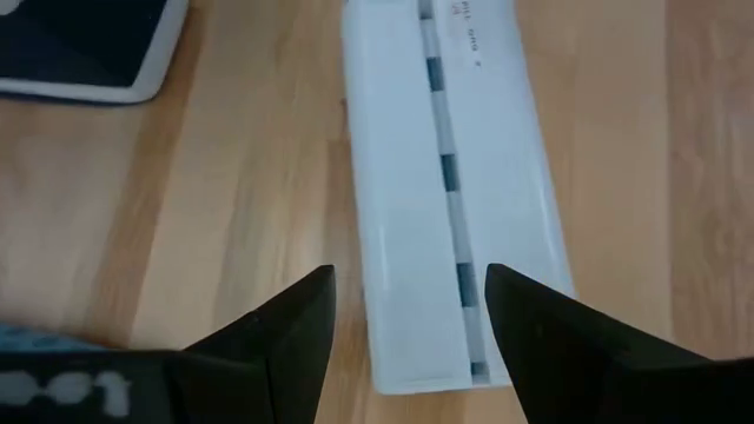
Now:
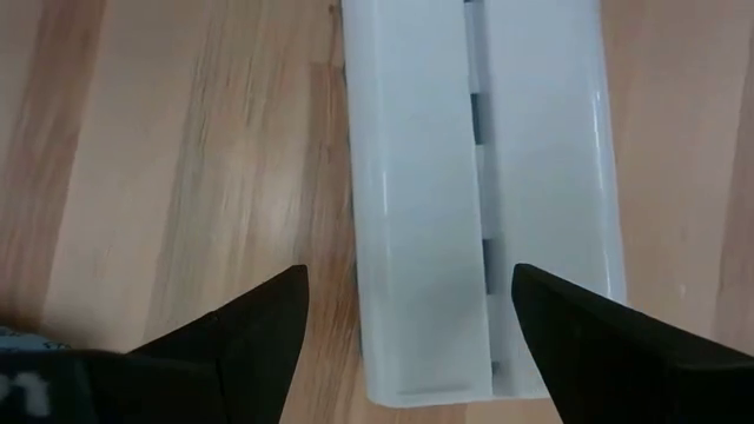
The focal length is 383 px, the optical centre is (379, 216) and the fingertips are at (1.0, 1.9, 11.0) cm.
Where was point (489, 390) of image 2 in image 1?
[470, 381]
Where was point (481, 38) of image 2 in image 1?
[445, 116]
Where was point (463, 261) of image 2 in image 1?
[442, 280]
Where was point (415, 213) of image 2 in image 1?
[403, 243]
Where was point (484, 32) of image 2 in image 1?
[448, 112]
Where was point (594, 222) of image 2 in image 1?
[542, 246]
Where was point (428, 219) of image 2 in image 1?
[413, 248]
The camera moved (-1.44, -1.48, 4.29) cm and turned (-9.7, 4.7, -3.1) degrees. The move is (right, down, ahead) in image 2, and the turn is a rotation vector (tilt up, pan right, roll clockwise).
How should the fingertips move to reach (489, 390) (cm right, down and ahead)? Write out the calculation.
Same point in image 1: (470, 381)
Lens distortion: small
With the camera's turn undone = (470, 381) rotated by (9.7, -4.7, 3.1) degrees = (427, 310)
Parallax in y = 310 - 390 = -80 px
Pixels from centre = 310 - 216 = 94 px
Depth = (focal length * move down - pixels from centre * move ahead) / parallax = (383 * (-1.48) - 94 * 4.29) / (-80) = (-566.84 - 403.26) / (-80) = -970.1 / (-80) = 12.1 cm
Right of the camera = (x - centre x) * depth / focal length = (489 - 379) * 12.1 / 383 = 3.5 cm
Down from the camera = (y - centre y) * depth / focal length = (390 - 216) * 12.1 / 383 = 5.5 cm
Offset = (right, down, depth) - fingertips = (3.5, 5.5, 12.1) - (1.0, 1.9, 11.0) = (2.5, 3.6, 1.1) cm
Between the fingers? no
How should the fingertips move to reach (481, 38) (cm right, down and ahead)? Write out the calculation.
Same point in image 1: (445, 116)
Lens distortion: small
With the camera's turn undone = (445, 116) rotated by (9.7, -4.7, 3.1) degrees = (423, 48)
Parallax in x = 423 - 481 = -58 px
Pixels from centre = 423 - 379 = 44 px
Depth = (focal length * move right - pixels from centre * move ahead) / parallax = (383 * (-1.44) - 44 * 4.29) / (-58) = (-551.52 - 188.76) / (-58) = -740.28 / (-58) = 12.8 cm
Right of the camera = (x - centre x) * depth / focal length = (481 - 379) * 12.8 / 383 = 3.4 cm
Down from the camera = (y - centre y) * depth / focal length = (38 - 216) * 12.8 / 383 = -5.9 cm
Offset = (right, down, depth) - fingertips = (3.4, -5.9, 12.8) - (1.0, 1.9, 11.0) = (2.4, -7.8, 1.8) cm
Between the fingers? no
